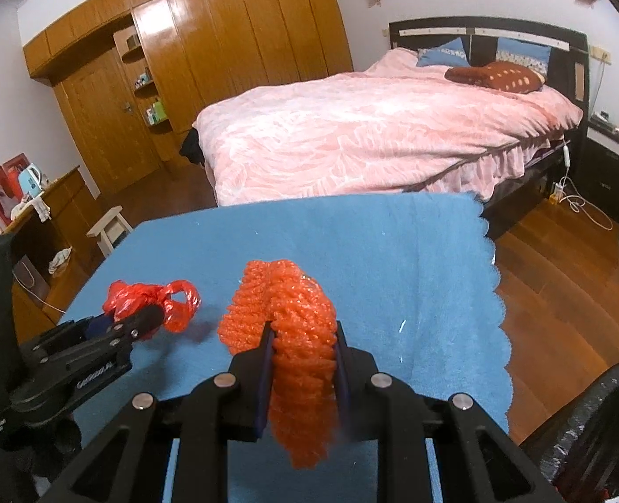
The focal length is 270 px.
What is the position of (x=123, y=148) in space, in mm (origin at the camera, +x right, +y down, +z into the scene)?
(-2343, -1346, 2656)

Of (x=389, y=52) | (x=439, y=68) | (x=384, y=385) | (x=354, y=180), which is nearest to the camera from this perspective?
(x=384, y=385)

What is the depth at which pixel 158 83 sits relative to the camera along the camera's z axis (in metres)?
2.09

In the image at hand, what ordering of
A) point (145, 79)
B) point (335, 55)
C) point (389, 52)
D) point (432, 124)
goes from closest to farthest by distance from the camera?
point (432, 124) → point (389, 52) → point (145, 79) → point (335, 55)

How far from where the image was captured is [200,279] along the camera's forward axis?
11.67 inches

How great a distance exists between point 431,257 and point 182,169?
3.00m

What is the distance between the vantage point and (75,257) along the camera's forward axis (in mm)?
1180

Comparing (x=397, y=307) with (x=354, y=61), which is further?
(x=354, y=61)

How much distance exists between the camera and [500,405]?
132mm

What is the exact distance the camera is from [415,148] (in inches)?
21.48

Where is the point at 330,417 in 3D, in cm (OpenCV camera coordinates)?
(0.9, 6.6, 9.3)

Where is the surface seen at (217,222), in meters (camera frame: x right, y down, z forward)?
(-0.138, -0.045, 0.391)

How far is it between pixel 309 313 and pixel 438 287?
0.521 ft

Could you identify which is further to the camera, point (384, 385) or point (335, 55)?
point (335, 55)

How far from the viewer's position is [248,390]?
71 mm

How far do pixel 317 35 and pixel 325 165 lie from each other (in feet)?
10.21

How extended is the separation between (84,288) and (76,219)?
163.7 centimetres

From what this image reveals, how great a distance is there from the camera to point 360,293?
0.762 ft

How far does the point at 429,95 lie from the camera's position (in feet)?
2.44

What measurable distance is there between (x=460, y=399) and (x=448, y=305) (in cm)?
15.6

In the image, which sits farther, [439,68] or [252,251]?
[439,68]

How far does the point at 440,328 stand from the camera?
186 mm

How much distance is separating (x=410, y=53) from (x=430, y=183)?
78.44 inches
